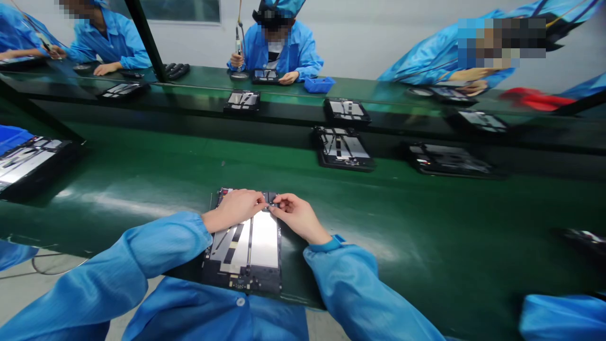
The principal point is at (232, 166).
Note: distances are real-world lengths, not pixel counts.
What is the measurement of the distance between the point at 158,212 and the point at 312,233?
356 mm

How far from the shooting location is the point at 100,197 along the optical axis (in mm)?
405

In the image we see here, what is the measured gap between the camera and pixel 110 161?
49.3 cm

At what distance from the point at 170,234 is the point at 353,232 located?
40.3 cm

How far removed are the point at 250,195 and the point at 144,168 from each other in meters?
0.363

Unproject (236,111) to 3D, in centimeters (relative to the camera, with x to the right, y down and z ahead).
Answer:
(1.9, -33.5, 68.8)

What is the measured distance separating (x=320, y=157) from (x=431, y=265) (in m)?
0.384

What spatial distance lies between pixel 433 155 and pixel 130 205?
964mm

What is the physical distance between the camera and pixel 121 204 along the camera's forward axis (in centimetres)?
39.3

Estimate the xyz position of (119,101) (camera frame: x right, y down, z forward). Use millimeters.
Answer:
(-534, -410, 706)

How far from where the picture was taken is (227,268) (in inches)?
11.25

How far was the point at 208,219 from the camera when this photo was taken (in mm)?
286

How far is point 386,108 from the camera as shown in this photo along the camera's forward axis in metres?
1.111

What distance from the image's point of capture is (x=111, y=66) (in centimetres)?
92.2

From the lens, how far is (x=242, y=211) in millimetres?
291

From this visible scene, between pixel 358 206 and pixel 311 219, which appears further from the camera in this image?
pixel 358 206

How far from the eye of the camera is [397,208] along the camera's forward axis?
15.43 inches

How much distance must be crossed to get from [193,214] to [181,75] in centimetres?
114.3

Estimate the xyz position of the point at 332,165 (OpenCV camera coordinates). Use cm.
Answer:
(30.7, -0.7, 46.3)
